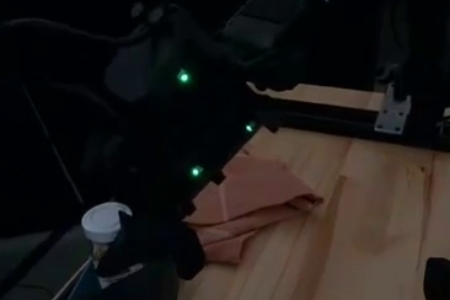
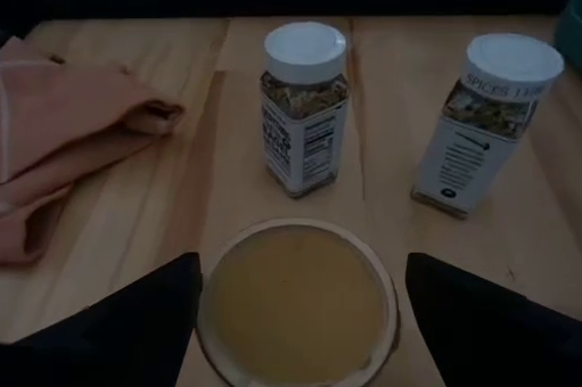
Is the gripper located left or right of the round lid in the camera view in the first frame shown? right
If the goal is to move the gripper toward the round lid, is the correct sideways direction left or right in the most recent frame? right
